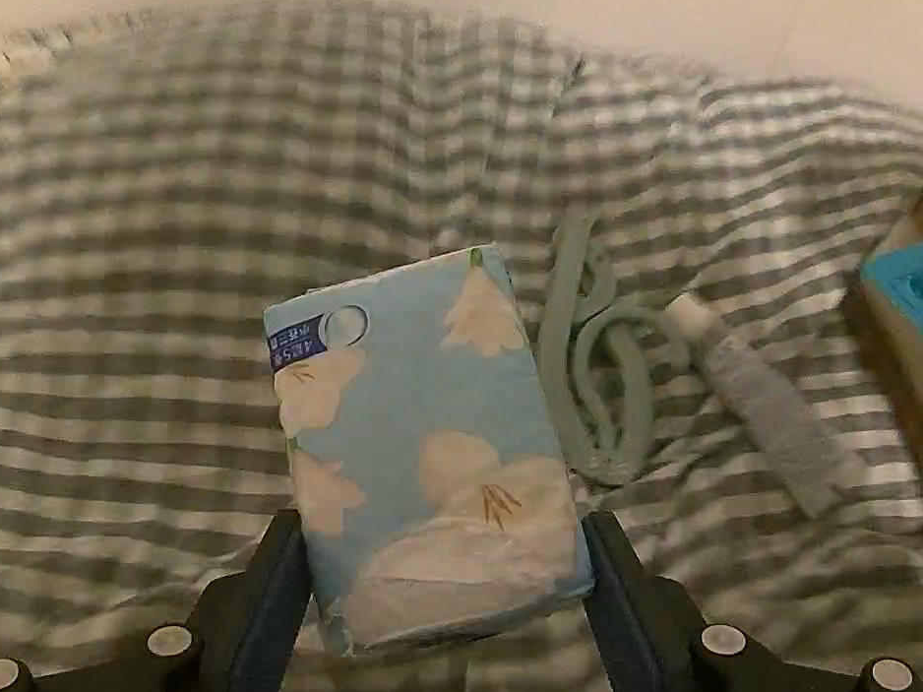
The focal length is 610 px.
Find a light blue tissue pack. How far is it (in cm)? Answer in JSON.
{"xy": [430, 485], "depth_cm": 10.7}
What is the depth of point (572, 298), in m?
0.27
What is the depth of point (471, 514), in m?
0.10
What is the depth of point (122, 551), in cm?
18.7
